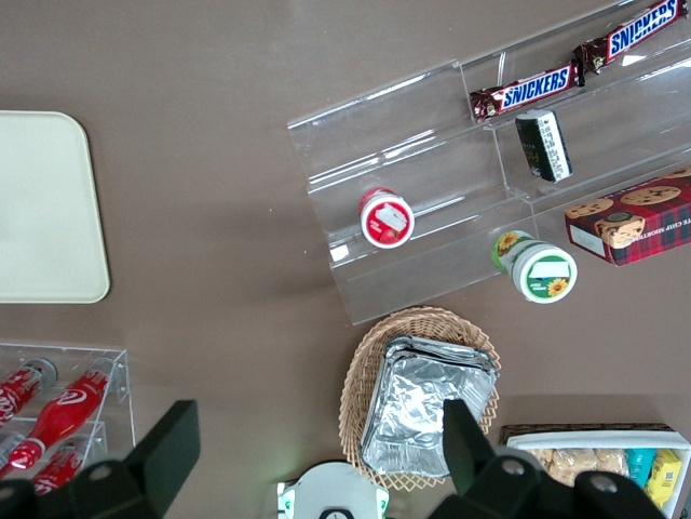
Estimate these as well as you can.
Pixel (502, 292) is how far from the camera? (in meters) Round it.
0.64
Tell me the distance from the viewpoint to pixel (294, 193). (in meters) Round it.
0.58
Estimate the distance that separates pixel (511, 48) and the bars at (536, 89). (in meters) Round it.
0.09
